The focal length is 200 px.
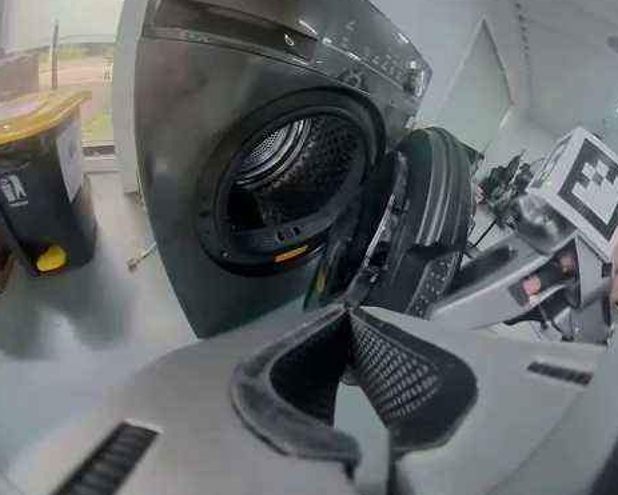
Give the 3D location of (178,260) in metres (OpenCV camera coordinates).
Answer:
(-0.237, 0.030, 0.351)

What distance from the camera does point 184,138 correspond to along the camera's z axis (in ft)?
0.69

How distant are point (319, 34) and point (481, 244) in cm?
324.2

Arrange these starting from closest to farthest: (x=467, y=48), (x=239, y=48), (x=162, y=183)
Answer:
(x=239, y=48)
(x=162, y=183)
(x=467, y=48)

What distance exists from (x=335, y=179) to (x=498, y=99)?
4.35 meters

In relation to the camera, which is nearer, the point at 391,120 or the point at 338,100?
the point at 338,100

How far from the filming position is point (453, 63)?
1.04 meters

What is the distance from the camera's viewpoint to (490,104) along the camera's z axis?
2.02 meters

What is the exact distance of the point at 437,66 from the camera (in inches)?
40.43

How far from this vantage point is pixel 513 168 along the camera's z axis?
297.6 centimetres

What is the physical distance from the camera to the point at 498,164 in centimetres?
346.5

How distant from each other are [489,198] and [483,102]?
279.9 centimetres

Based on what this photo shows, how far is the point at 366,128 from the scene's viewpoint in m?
0.36

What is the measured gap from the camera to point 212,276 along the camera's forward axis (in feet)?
1.43

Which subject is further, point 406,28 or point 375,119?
point 406,28

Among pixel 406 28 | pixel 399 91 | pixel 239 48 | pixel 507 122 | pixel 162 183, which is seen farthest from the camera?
pixel 507 122

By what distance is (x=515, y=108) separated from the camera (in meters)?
2.55

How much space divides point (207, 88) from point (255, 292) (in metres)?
0.50

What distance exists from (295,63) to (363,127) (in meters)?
0.20

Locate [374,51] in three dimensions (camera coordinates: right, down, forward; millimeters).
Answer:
(94, -314, 219)

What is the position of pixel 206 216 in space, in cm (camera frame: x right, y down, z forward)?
(-16.9, -4.5, 31.9)

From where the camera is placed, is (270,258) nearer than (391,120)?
No

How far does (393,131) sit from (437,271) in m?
0.42
